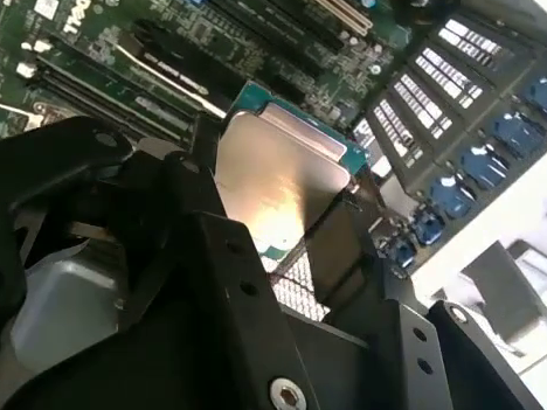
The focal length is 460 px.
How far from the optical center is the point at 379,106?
30.9 centimetres

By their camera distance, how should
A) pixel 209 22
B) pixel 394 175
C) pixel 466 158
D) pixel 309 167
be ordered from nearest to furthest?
pixel 309 167 → pixel 466 158 → pixel 394 175 → pixel 209 22

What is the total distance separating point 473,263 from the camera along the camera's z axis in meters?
0.345

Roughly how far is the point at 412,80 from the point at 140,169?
22.5cm

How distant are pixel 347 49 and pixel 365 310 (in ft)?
0.758

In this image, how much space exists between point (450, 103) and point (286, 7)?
0.118m

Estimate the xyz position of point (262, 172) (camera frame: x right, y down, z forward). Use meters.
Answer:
(-0.003, -0.010, 0.141)

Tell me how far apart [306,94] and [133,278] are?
243 mm

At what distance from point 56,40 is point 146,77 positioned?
61mm

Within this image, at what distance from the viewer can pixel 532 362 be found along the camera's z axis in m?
0.527

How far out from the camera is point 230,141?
0.135 metres

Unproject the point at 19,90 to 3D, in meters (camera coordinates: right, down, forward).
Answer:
(-0.174, -0.079, 0.307)

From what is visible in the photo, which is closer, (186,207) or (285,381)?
(285,381)

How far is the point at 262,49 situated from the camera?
299 millimetres

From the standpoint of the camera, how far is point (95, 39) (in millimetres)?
291

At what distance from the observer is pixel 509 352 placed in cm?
51.8

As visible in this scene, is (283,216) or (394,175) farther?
(394,175)

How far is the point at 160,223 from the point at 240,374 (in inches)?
1.84

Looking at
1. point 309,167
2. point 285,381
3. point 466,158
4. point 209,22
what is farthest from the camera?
point 209,22

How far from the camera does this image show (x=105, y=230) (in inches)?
4.03

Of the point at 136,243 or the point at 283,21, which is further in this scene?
the point at 283,21

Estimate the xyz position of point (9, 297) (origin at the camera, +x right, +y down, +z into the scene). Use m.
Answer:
(-0.035, 0.012, 0.061)

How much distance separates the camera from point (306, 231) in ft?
0.509
